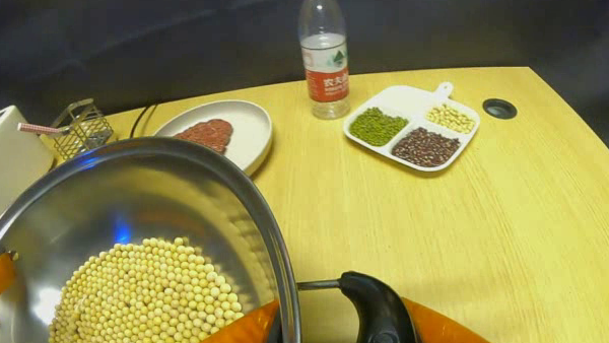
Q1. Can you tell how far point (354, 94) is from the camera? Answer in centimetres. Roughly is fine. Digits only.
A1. 52

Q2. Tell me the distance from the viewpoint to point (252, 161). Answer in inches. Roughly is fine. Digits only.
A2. 16

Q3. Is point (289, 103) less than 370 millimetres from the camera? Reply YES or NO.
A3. NO

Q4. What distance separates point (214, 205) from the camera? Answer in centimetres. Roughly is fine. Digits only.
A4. 19

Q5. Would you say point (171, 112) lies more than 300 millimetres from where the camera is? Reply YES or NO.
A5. YES

